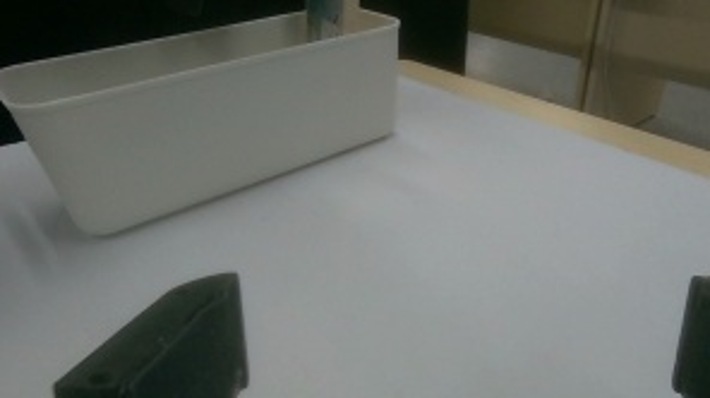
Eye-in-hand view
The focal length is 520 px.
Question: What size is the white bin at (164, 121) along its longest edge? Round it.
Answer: About 26 centimetres

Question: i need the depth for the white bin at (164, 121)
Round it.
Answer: About 33 centimetres

